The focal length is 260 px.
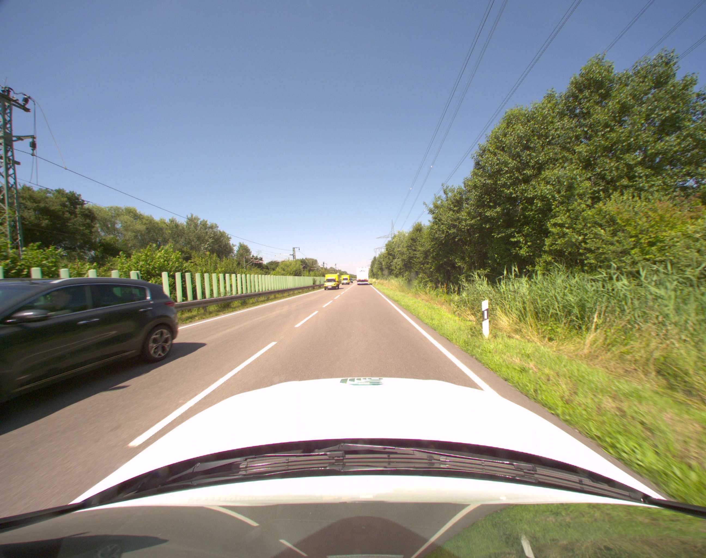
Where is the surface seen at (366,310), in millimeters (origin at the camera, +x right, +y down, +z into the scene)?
(388, 1551, 12474)

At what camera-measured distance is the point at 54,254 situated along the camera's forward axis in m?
9.61

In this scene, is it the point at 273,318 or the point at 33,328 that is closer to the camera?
the point at 33,328

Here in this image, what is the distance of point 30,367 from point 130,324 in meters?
1.47

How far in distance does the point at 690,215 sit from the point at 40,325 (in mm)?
12897

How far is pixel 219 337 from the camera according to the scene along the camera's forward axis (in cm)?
715

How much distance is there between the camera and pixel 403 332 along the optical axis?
741cm

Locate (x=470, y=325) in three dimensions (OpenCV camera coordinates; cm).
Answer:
(244, 102, 571)

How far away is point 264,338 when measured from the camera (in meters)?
6.99

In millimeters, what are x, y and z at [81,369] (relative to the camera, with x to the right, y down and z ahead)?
(-3949, 1293, 3773)

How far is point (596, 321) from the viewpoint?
5558 mm

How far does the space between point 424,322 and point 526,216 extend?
5907mm

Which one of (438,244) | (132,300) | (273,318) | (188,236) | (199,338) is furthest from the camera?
(188,236)

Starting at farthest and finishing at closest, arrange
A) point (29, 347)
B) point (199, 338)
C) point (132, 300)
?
point (199, 338), point (132, 300), point (29, 347)

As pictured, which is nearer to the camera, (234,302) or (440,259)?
(234,302)

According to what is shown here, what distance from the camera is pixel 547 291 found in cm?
684

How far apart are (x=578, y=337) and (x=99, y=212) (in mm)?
67117

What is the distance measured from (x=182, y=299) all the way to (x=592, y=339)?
340 inches

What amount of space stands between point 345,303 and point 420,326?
8.40m

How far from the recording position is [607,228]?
24.4 feet

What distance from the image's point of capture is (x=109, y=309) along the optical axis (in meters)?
4.19

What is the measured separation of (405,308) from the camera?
13.0 m

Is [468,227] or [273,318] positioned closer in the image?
[273,318]
